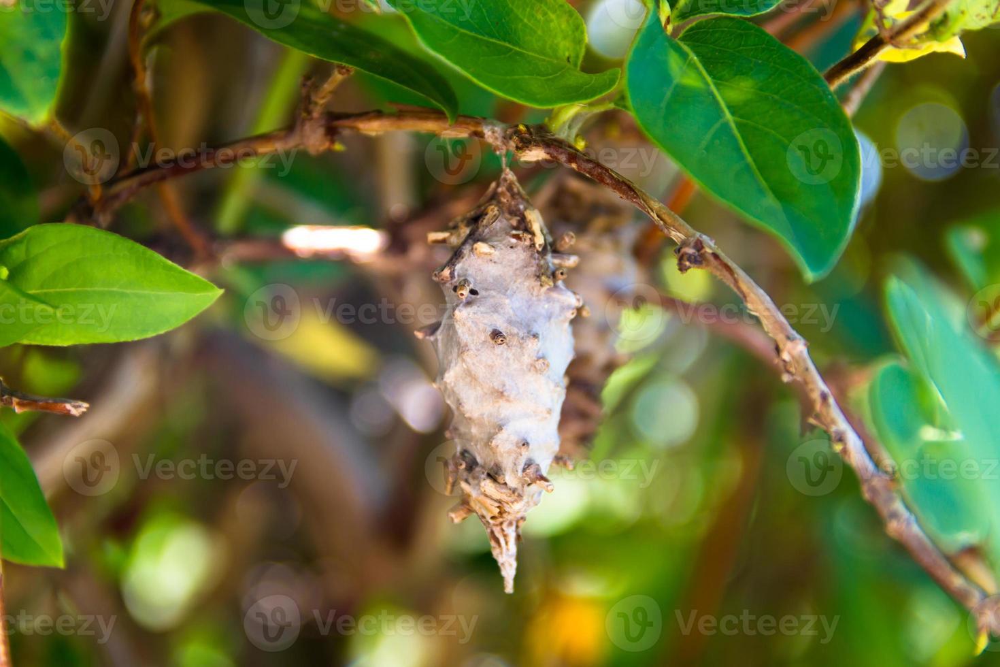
Operator: Tell me how wide the teal leaf at (751, 131) is. In cm, please.
Robot: 1.9 centimeters
